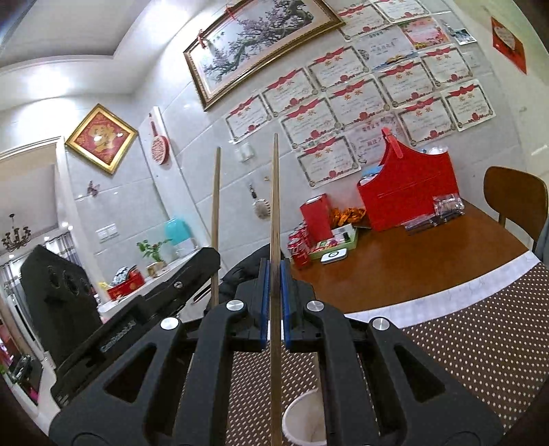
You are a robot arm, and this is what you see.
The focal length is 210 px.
viewer distance to pixel column 300, row 181	106.5 cm
viewer distance to pixel column 372, row 207	77.0 cm
pixel column 187, row 112 distance from lens	123.7 cm
depth reading for pixel column 374, row 118	81.9 cm
line length pixel column 374, row 118 to pixel column 372, row 207	41.3 cm
extra camera distance pixel column 397, row 101 compared to pixel column 375, row 255	12.3 cm
